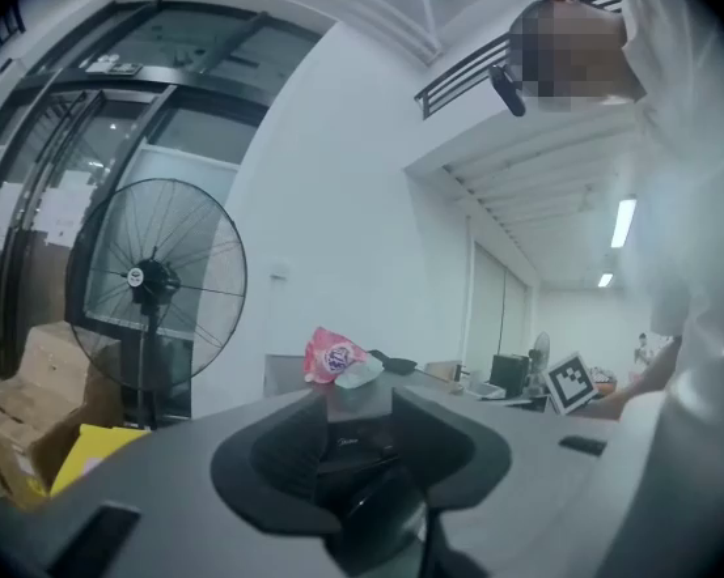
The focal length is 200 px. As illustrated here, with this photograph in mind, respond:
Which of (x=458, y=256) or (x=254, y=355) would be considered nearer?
(x=254, y=355)

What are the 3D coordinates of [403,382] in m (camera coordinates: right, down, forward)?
(0.143, 0.318, 0.619)

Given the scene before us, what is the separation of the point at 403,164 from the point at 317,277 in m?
1.332

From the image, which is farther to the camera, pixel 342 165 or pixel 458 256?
pixel 458 256

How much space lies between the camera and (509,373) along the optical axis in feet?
6.808

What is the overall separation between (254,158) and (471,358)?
3.310 meters

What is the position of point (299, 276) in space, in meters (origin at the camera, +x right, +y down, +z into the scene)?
(-0.364, -0.073, 1.102)

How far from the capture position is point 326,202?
120.3 cm

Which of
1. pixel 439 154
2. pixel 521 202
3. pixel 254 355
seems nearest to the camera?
pixel 254 355

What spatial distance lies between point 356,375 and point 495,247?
3283mm

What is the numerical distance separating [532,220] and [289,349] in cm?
337.5

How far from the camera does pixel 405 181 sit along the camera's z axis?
5.292ft

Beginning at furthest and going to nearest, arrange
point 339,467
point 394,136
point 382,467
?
point 394,136, point 382,467, point 339,467

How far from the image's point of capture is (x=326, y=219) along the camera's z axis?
1200 mm

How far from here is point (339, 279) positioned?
1.245m

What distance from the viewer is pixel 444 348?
187.3 centimetres

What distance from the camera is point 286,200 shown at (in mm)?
1061

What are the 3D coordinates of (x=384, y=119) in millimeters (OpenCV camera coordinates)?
(215, -1612, 1516)

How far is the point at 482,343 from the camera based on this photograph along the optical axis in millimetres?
2784

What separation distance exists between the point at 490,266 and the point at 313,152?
10.464 ft

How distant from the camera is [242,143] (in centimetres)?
122.8

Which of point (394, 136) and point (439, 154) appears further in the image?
point (394, 136)

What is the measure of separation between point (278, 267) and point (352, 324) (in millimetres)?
598
